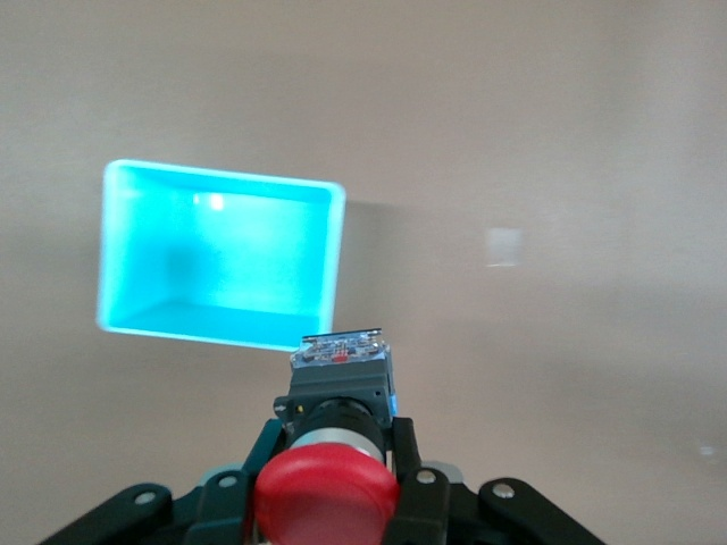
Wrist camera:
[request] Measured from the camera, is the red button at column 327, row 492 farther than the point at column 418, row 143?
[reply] No.
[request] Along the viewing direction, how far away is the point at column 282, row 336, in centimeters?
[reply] 30.4 centimeters.
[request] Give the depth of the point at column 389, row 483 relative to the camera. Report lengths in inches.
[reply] 4.4 inches.
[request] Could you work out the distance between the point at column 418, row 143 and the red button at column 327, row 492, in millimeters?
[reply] 278 millimeters.
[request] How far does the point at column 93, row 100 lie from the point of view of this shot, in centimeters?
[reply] 32.9 centimeters.
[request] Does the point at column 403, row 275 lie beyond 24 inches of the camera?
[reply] No.
